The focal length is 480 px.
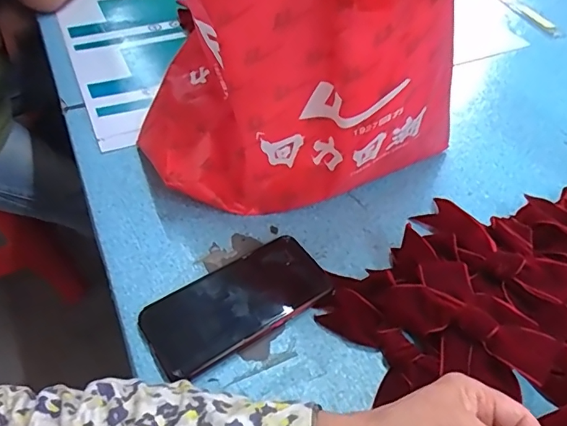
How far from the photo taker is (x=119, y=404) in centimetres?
30.5

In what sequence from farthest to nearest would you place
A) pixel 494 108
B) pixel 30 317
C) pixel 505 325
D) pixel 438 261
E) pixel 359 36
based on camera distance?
pixel 30 317
pixel 494 108
pixel 438 261
pixel 505 325
pixel 359 36

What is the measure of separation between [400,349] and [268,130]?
209 mm

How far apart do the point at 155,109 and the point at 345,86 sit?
0.872 feet

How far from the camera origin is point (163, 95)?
53.8 cm

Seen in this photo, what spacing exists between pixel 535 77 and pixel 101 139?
1.939ft

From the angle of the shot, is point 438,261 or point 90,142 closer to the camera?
point 438,261

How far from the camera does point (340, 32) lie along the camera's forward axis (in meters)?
0.32

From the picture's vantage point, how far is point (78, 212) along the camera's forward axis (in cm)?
92.8

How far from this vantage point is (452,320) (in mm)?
371

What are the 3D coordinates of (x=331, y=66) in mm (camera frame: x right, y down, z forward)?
(37, -113, 368)

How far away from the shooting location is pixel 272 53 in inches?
14.74

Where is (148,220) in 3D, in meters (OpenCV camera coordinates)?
(-0.137, 0.008, 0.481)

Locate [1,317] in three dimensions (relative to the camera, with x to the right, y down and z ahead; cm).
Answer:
(-68.3, 25.4, 115.4)

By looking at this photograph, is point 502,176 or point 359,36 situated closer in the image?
point 359,36

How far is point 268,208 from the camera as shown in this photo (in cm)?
48.4

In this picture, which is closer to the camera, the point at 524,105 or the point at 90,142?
the point at 90,142

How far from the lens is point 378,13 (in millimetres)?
302

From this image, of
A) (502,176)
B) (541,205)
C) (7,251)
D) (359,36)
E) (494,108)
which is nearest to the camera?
(359,36)

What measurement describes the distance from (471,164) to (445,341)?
0.829 ft

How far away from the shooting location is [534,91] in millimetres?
653

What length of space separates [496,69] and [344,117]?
0.41 m

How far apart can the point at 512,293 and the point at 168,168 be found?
0.33 m
